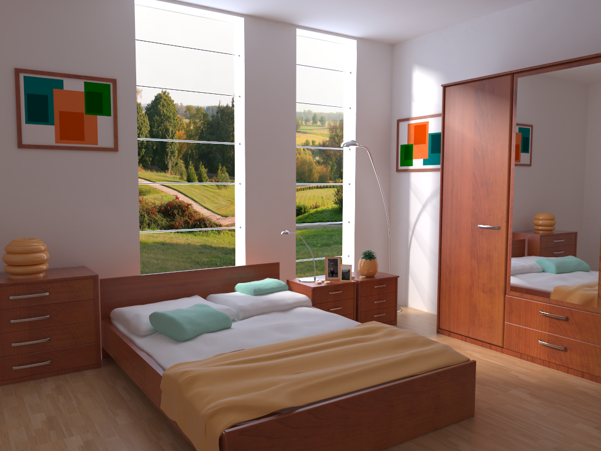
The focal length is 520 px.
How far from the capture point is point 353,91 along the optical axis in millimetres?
4996

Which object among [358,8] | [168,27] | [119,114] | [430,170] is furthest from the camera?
[168,27]

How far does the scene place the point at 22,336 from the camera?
10.4 feet

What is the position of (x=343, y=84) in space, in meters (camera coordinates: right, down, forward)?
(0.56, -1.84, 6.83)

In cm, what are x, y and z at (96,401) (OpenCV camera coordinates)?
(-113, 98, 289)

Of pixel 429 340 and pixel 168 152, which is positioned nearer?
pixel 429 340

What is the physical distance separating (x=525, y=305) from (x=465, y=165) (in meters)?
1.11

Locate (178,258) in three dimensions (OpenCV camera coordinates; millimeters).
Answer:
(-1474, 392, 6270)

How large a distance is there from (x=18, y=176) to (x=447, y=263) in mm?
3172

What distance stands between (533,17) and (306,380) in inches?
129

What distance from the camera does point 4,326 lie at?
10.2ft

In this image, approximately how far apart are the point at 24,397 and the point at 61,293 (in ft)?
2.10

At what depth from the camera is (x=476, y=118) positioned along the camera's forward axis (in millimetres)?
3848

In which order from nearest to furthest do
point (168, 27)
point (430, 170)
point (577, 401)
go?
point (577, 401)
point (430, 170)
point (168, 27)

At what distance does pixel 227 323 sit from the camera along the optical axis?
3.24m

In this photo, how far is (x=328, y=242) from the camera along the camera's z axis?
696 cm

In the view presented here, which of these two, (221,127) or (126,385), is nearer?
(126,385)

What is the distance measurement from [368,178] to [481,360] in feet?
7.08

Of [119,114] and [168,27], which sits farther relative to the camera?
[168,27]

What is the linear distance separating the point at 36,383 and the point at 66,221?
109 cm

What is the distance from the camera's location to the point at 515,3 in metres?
3.98

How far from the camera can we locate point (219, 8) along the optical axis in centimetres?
412

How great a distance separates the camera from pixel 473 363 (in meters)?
2.70
